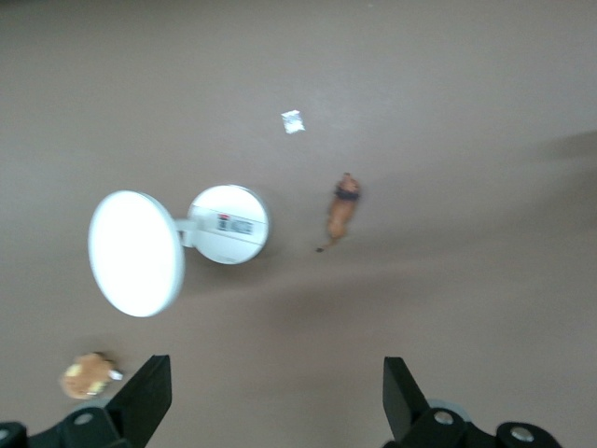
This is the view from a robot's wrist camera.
By my estimate, the white scrap near [291, 122] is 53.4 cm from the camera.
Looking through the camera, the brown plush toy near [87, 376] is about 58.3 cm away.
The camera is separated from point [379, 180] by 54.0 cm.
The distance separating the brown plush toy near [87, 376] and the white scrap near [291, 122] is roughly 52.1 cm.
Of point [114, 331] and point [463, 119], nearest the camera position is point [463, 119].
In this image, the depth of point [272, 181] is roughly 54.9 cm.
The range from the camera to point [381, 136] is 52.9 cm.
Seen from the camera, point [62, 101] lies at a depth of 54.9 cm.
